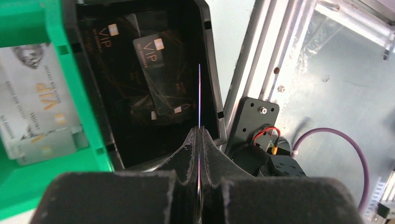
i need the depth for the black bin at pixel column 215, row 91 roughly 21.2 centimetres
i need the depth for the spot at pixel column 30, row 168 roughly 22.5 centimetres
i need the depth for the spot at pixel column 16, row 162 roughly 22.5 centimetres
i need the depth for the spot at pixel column 123, row 166 roughly 20.1 centimetres
i need the depth for the spot at pixel column 242, row 181 roughly 3.3 centimetres
i need the depth for the spot at pixel column 379, row 23 roughly 37.2 centimetres
please estimate depth for the spot at pixel column 16, row 82 roughly 19.9 centimetres
